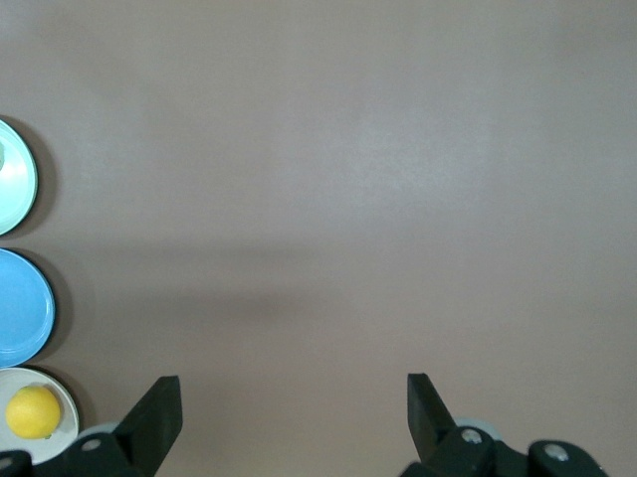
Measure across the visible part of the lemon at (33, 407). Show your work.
True span ≈ 7.8 cm
Endpoints: (33, 386), (33, 438)
Apparent span = 438 - 386 = 52 px
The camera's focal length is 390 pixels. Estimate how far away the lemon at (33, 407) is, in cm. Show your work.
Distance from the camera = focal length · true span / apparent span = 390 · 7.8 / 52 = 58.5 cm
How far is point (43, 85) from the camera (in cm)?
58.8
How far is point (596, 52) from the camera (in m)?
0.56
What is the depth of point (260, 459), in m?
0.64
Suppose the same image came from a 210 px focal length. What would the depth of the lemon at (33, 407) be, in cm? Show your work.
Distance from the camera = focal length · true span / apparent span = 210 · 7.8 / 52 = 31.5 cm
